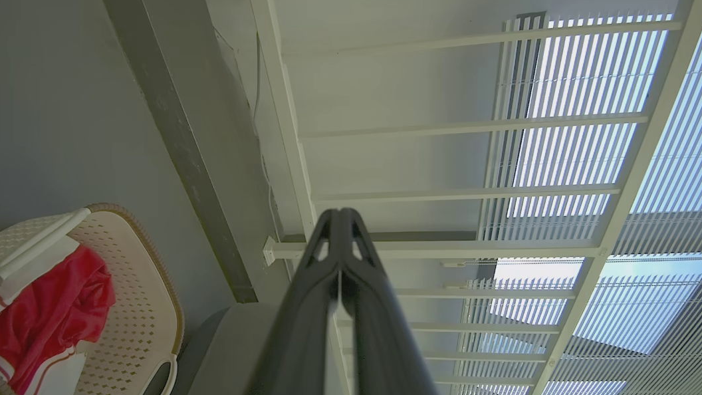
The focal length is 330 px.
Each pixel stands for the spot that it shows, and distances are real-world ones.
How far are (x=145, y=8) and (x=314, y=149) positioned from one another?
0.597 m

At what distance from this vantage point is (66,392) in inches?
15.00

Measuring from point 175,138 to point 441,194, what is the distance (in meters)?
0.655

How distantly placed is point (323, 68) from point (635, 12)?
0.745 meters

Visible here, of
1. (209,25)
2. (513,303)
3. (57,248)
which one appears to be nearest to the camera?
(57,248)

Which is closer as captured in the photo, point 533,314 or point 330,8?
point 330,8

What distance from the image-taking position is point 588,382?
4.699ft

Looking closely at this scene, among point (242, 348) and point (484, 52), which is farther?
point (484, 52)

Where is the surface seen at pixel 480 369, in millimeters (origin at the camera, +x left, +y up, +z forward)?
(-523, -699, 1335)

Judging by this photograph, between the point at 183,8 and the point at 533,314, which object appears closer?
the point at 183,8

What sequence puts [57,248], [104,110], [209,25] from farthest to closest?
[209,25] > [104,110] > [57,248]

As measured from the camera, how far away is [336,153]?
3.434ft

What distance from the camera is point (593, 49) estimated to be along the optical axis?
0.770 m

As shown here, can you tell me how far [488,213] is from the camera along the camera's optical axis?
39.04 inches

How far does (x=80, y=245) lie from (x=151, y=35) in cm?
39.2

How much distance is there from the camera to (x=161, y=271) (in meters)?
0.469

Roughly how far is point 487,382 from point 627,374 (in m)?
0.643

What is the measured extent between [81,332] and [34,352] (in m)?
0.052

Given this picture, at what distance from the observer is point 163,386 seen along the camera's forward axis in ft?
1.594

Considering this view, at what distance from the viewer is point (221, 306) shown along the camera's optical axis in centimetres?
88.4

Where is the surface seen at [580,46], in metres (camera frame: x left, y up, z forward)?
(-0.529, 0.349, 0.772)

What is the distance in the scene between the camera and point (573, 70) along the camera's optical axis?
791mm

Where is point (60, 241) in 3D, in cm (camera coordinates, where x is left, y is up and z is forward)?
(36.4, -5.5, 37.2)
